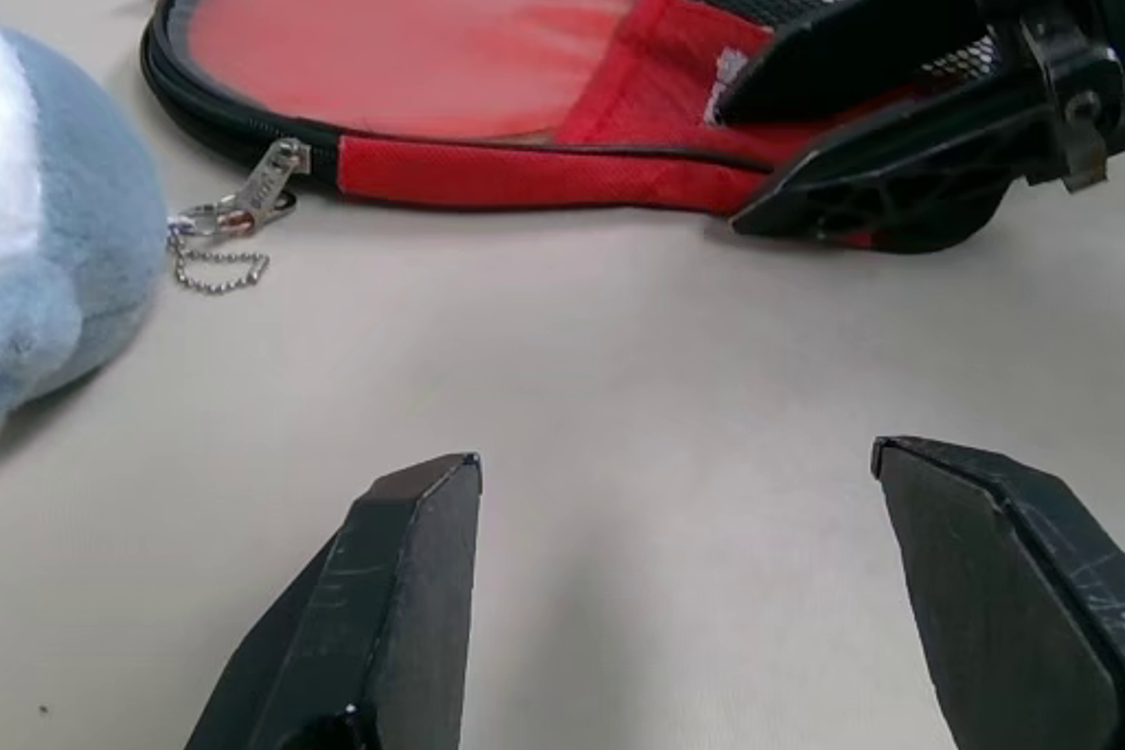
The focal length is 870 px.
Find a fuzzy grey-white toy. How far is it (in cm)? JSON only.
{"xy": [31, 205], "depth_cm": 15.1}
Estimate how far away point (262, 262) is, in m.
0.202
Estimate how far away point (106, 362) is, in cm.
18.0
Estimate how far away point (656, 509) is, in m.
0.167
